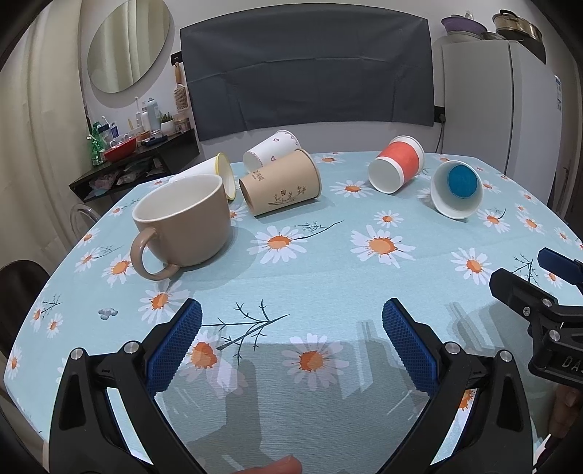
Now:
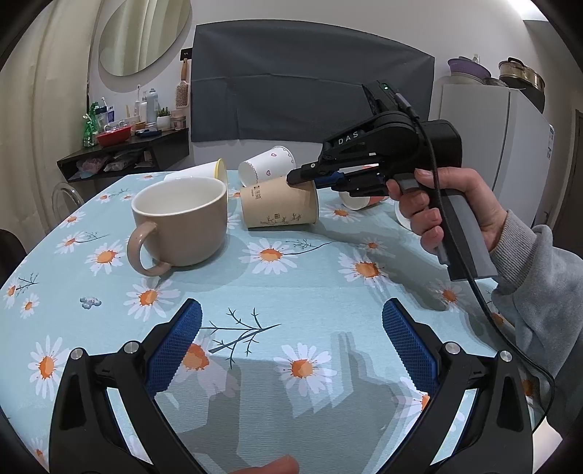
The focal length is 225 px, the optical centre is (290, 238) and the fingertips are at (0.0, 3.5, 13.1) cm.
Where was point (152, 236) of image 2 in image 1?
[153, 241]
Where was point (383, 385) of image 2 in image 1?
[402, 374]
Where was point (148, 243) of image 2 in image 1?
[153, 249]
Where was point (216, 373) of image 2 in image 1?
[225, 371]
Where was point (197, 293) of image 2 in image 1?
[206, 291]
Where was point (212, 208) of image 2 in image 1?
[210, 203]
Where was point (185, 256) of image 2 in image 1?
[191, 255]
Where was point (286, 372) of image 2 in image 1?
[295, 366]
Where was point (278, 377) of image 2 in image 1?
[287, 372]
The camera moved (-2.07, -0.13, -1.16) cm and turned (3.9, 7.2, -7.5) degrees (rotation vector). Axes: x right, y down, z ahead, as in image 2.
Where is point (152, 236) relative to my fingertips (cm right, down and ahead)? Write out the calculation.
In image 1: (153, 241)
Lens distortion: large, but it has little effect on this depth
With the camera's turn undone = (153, 241) rotated by (-3.9, -7.2, 7.5) degrees = (111, 236)
Parallax in x = 111 - 152 = -41 px
Pixels from centre = 111 - 290 = -179 px
Depth = (focal length × move right - pixels from centre × move ahead) / parallax = (225 × (-2.07) - (-179) × (-1.16)) / (-41) = (-465.75 - 207.64) / (-41) = -673.39 / (-41) = 16.4 cm
Right of the camera ≈ -11.7 cm
Down from the camera ≈ -0.1 cm
From the fingertips = (right, down, depth) - fingertips = (-11.7, -0.1, 16.4) - (0.0, 3.5, 13.1) = (-11.7, -3.6, 3.3) cm
If I closed now, would that point be between the fingertips? no
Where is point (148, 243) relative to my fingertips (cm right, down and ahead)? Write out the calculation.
In image 1: (153, 249)
Lens distortion: large, but it has little effect on this depth
With the camera's turn undone = (153, 249) rotated by (-3.9, -7.2, 7.5) degrees = (109, 244)
Parallax in x = 109 - 148 = -39 px
Pixels from centre = 109 - 290 = -181 px
Depth = (focal length × move right - pixels from centre × move ahead) / parallax = (225 × (-2.07) - (-181) × (-1.16)) / (-39) = (-465.75 - 209.96) / (-39) = -675.71 / (-39) = 17.3 cm
Right of the camera ≈ -12.8 cm
Down from the camera ≈ 0.5 cm
From the fingertips = (right, down, depth) - fingertips = (-12.8, 0.5, 17.3) - (0.0, 3.5, 13.1) = (-12.8, -3.0, 4.2) cm
If I closed now, would that point be between the fingertips? no
